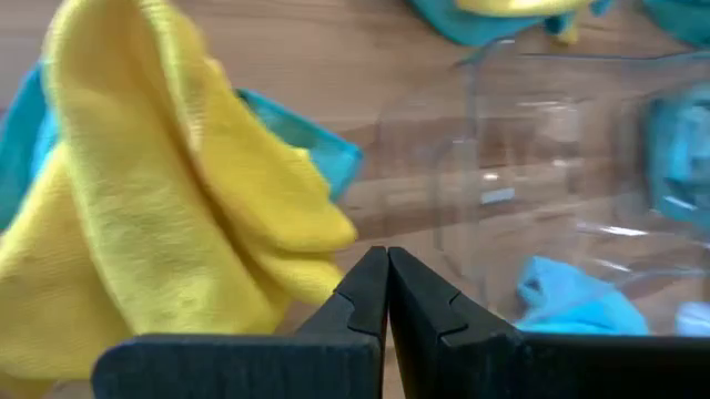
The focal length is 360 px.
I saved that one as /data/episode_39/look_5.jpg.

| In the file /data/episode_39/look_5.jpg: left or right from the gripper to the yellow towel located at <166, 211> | Left |
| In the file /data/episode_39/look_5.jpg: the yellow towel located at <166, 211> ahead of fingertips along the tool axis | 0.034 meters |
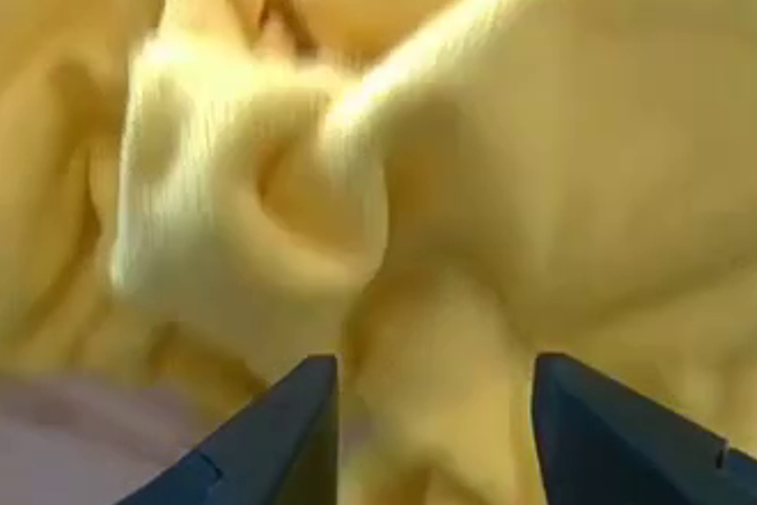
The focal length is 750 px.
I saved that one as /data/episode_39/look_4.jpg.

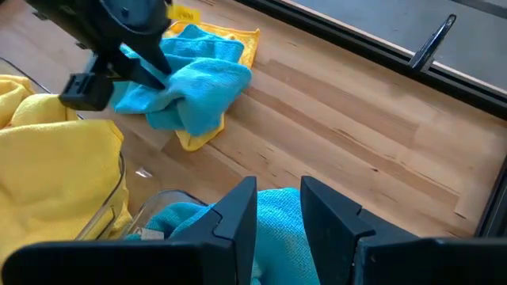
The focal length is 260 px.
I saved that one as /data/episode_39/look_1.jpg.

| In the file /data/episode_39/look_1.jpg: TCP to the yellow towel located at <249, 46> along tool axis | 0.324 meters |
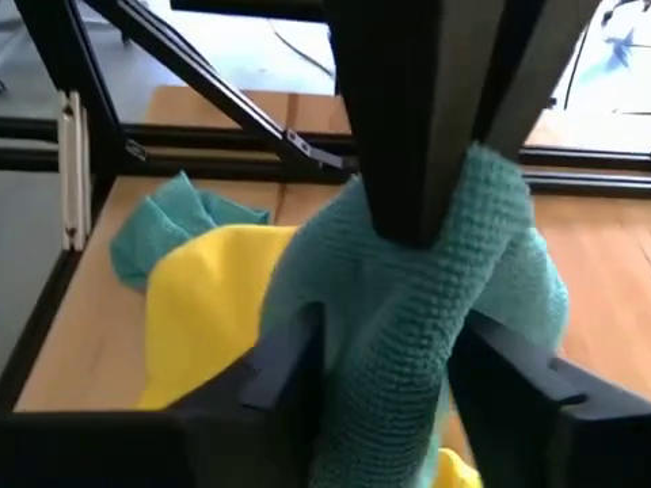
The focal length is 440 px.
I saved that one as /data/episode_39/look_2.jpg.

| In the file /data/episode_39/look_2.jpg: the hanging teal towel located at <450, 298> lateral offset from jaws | Right 0.007 meters |
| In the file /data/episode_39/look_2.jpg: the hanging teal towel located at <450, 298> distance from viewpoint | 0.075 meters |
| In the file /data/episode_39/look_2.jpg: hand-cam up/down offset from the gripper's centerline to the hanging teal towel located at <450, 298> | Up 0.020 meters |
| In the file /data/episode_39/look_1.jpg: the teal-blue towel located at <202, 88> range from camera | 0.306 meters |
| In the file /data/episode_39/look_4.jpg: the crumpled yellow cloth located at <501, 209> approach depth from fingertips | 0.035 meters |
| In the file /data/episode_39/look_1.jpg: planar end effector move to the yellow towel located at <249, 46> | Left 0.024 meters, up 0.057 meters |
